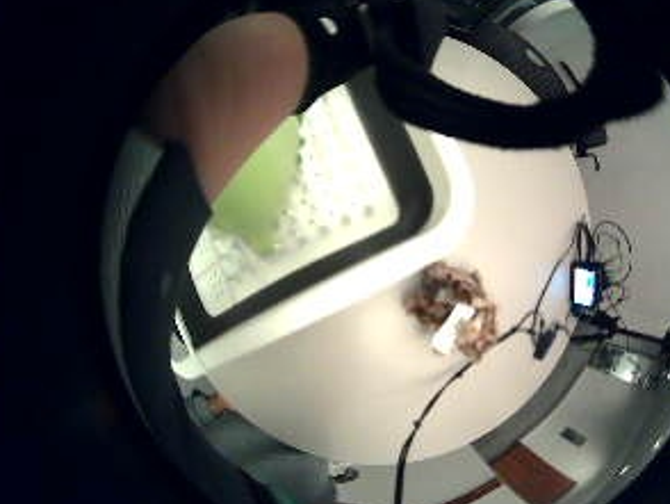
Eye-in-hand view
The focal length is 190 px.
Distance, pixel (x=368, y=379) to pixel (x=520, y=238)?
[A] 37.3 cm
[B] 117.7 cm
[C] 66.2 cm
[A] 37.3 cm
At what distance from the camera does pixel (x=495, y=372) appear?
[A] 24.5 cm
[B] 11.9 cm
[A] 24.5 cm
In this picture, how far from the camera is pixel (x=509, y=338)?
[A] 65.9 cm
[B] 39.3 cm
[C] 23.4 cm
[C] 23.4 cm
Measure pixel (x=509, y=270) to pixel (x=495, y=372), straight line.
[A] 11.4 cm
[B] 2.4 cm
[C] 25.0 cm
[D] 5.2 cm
[C] 25.0 cm
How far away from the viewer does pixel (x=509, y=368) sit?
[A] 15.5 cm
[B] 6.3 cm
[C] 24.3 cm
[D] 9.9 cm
[C] 24.3 cm
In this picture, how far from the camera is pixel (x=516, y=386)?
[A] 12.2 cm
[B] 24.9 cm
[B] 24.9 cm
